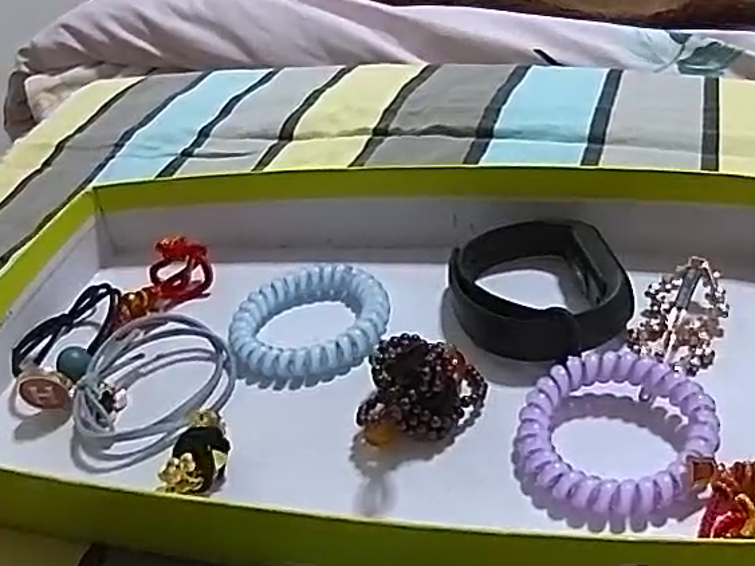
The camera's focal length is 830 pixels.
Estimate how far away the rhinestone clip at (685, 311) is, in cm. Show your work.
Physical size ≈ 2.8 cm
Edges: (645, 293), (724, 330)
Size in pixels = √((724 - 645)² + (330 - 293)²) = 87 px
Depth = focal length × physical size / size in pixels = 830 × 2.8 / 87 = 26.7 cm
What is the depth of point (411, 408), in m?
0.22
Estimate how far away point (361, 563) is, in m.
0.19
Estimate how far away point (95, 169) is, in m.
0.40
